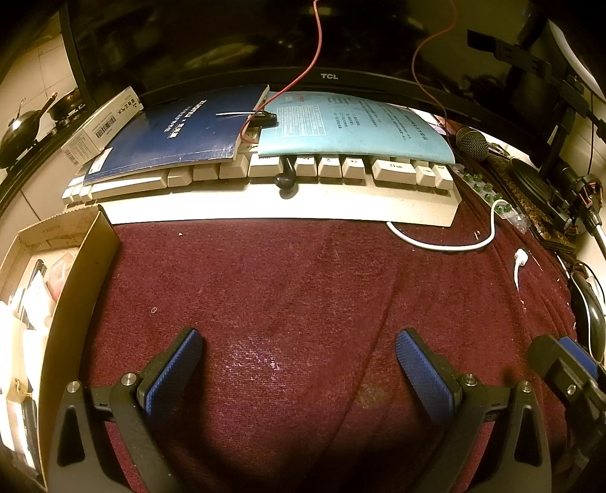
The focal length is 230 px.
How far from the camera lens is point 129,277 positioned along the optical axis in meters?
0.131

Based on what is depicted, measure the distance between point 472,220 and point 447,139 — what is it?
0.544 ft

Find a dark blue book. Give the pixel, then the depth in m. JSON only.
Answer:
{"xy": [171, 133], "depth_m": 0.162}

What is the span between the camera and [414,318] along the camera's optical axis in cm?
11.6

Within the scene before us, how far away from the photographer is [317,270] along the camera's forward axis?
0.136m

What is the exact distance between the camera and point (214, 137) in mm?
151

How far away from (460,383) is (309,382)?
0.222 ft

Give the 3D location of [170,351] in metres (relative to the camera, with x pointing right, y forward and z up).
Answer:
(-0.055, 0.083, -0.039)

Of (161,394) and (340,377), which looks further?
(340,377)

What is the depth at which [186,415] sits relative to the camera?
0.087 meters

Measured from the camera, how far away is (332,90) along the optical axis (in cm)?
20.1

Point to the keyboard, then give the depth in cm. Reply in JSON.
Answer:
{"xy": [265, 190], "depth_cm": 16.7}

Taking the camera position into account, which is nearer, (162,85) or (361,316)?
(361,316)

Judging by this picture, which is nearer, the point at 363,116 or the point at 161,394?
the point at 161,394

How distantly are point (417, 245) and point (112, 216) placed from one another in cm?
26.1

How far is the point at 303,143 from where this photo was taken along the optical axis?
0.516 feet

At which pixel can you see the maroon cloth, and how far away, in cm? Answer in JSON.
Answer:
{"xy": [288, 288], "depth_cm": 12.9}

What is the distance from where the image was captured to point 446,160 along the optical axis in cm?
15.6

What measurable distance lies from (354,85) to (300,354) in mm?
262

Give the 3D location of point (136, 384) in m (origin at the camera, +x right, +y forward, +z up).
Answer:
(-0.060, 0.061, -0.046)

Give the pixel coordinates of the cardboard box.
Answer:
(80, 266)

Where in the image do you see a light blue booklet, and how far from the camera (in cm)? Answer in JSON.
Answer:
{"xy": [352, 125], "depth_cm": 16.6}
